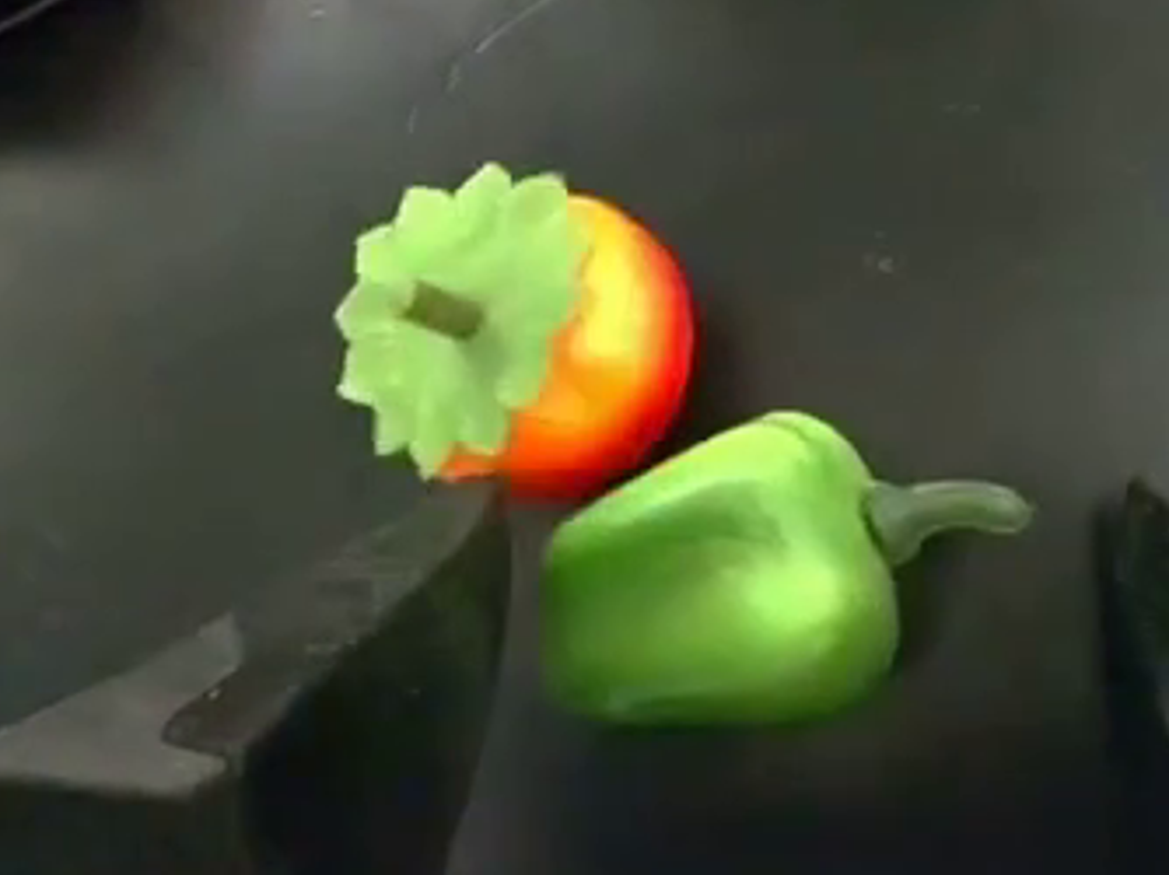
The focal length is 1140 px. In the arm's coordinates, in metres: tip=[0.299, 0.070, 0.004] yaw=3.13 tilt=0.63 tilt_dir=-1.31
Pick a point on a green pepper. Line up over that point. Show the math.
Green pepper: pixel (726, 579)
Spot straight below the gripper: (822, 522)
Offset right in the picture ≈ -0.007 m
Offset up in the picture ≈ -0.006 m
Picture right, in the arm's axes = (cos(yaw), sin(yaw)) = (cos(3.13), sin(3.13)) = (-1.000, 0.012)
Picture up, in the arm's axes = (-sin(yaw), cos(yaw)) = (-0.012, -1.000)
Move = offset right × picture right + offset up × picture up = -0.007 × (-1.000, 0.012) + (-0.006) × (-0.012, -1.000) = (0.007, 0.006) m
New position = tip + move = (0.299, 0.070) + (0.007, 0.006) = (0.306, 0.076) m
Length of the move = √(0.007² + 0.006²) = 0.009 m
Lined up already (within 0.02 m)? 0.009 < 0.02, so yes
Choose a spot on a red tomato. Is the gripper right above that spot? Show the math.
Red tomato: pixel (586, 351)
Spot straight below the gripper: (822, 522)
Offset right in the picture ≈ -0.020 m
Offset up in the picture ≈ 0.015 m
Picture right, in the arm's axes = (cos(yaw), sin(yaw)) = (cos(3.13), sin(3.13)) = (-1.000, 0.012)
Picture up, in the arm's axes = (-sin(yaw), cos(yaw)) = (-0.012, -1.000)
Move = offset right × picture right + offset up × picture up = -0.020 × (-1.000, 0.012) + 0.015 × (-0.012, -1.000) = (0.020, -0.015) m
New position = tip + move = (0.299, 0.070) + (0.020, -0.015) = (0.319, 0.055) m
Length of the move = √(0.020² + (-0.015)²) = 0.025 m
Lined up (within 0.02 m)? 0.025 ≥ 0.02, so no
